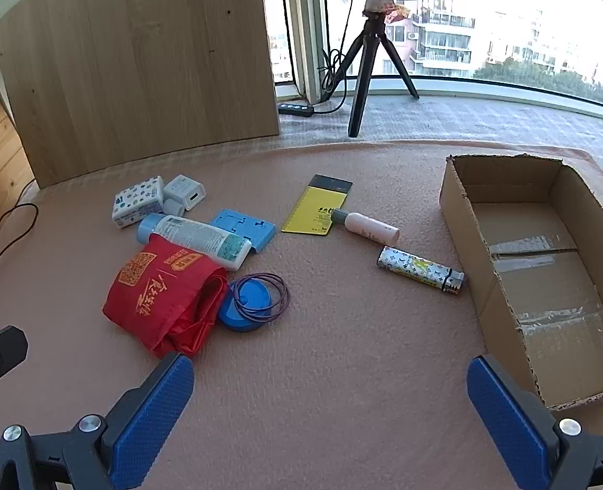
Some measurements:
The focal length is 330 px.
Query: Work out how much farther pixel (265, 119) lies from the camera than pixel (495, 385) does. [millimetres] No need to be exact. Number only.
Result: 399
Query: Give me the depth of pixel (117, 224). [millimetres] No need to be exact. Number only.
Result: 384
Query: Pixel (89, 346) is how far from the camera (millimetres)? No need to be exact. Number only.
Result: 283
